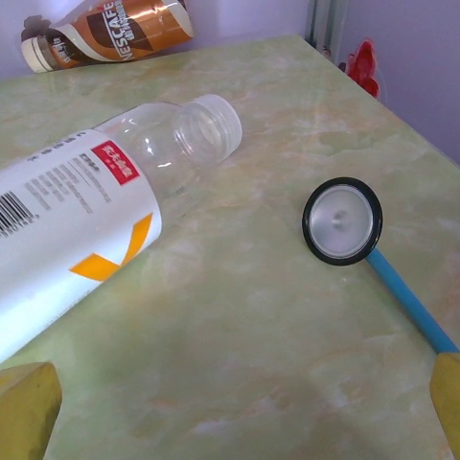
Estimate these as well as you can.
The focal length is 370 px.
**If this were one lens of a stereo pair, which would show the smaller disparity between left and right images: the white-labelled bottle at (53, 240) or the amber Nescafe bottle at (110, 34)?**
The amber Nescafe bottle.

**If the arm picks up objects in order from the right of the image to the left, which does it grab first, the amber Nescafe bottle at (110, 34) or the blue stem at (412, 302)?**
The blue stem.

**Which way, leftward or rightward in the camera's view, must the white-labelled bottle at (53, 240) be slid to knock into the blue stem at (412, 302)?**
Rightward.

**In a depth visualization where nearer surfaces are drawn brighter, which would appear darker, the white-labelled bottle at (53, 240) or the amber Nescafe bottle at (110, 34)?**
The amber Nescafe bottle.

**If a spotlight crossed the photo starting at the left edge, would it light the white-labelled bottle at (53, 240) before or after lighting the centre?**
Before.

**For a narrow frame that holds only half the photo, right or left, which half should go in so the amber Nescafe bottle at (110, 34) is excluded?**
Right.

